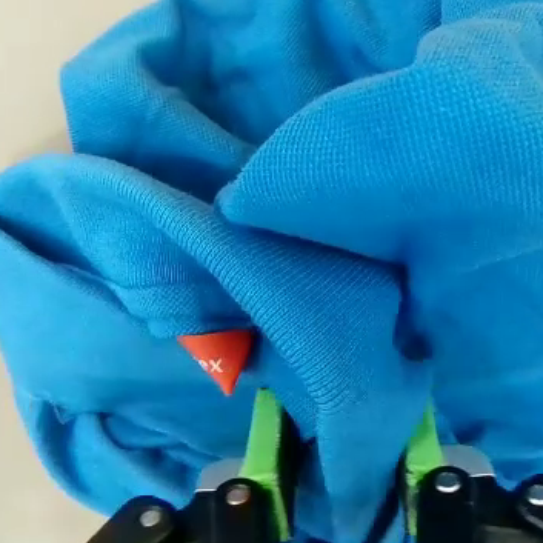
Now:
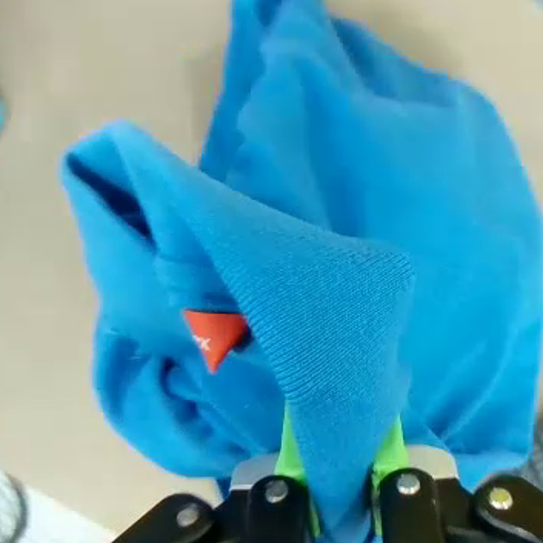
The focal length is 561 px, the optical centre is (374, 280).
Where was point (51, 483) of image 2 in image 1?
out of view
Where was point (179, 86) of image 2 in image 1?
out of view
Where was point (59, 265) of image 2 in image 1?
out of view
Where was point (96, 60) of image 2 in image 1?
out of view
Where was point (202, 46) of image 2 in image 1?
out of view
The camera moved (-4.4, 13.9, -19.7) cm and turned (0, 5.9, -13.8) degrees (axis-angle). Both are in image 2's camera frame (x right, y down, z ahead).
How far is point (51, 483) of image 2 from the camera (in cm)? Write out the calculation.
Match in image 1: out of view, so can't triangulate
Depth by eye ~ 45.8 cm
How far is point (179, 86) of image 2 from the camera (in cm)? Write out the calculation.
Match in image 1: out of view, so can't triangulate
Depth by eye ~ 35.9 cm
